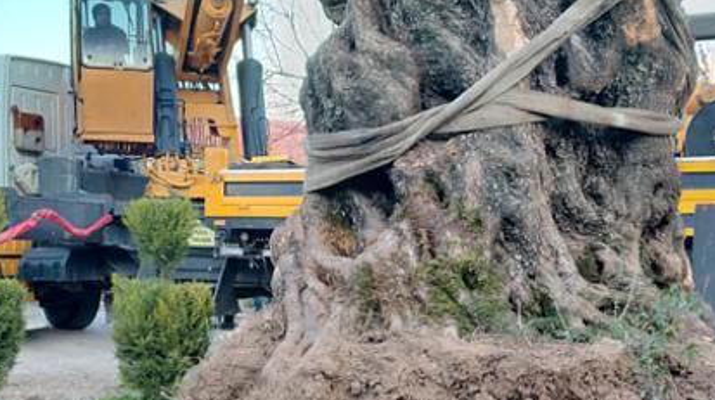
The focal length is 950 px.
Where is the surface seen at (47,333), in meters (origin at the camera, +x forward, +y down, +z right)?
(11.02, 1.56, -3.63)

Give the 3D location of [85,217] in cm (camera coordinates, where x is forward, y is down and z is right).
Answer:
(988, 18, -283)

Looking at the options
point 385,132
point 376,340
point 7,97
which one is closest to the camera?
point 376,340

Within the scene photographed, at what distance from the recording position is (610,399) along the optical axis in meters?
2.22

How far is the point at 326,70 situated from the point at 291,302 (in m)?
0.85

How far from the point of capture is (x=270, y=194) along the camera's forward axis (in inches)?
376

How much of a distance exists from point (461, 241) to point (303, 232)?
2.00 ft

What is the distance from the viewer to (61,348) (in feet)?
32.2

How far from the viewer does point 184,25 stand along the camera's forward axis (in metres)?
11.8

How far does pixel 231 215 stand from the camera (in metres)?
9.84

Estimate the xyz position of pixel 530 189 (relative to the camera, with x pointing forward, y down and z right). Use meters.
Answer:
(2.91, -0.03, 0.52)

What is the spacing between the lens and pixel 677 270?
10.8 ft

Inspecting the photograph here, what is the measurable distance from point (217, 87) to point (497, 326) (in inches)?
406

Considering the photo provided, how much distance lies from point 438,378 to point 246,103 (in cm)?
1103

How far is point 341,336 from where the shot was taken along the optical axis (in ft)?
8.29

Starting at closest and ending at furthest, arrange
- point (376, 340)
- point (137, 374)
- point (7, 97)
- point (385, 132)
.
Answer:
1. point (376, 340)
2. point (385, 132)
3. point (137, 374)
4. point (7, 97)

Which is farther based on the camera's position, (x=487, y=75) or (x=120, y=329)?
(x=120, y=329)

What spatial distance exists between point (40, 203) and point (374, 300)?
8039 millimetres

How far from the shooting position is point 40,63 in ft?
37.1

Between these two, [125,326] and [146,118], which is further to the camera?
[146,118]

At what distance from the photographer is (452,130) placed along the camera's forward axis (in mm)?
2935

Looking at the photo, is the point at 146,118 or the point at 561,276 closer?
the point at 561,276

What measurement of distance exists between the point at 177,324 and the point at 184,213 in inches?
74.9
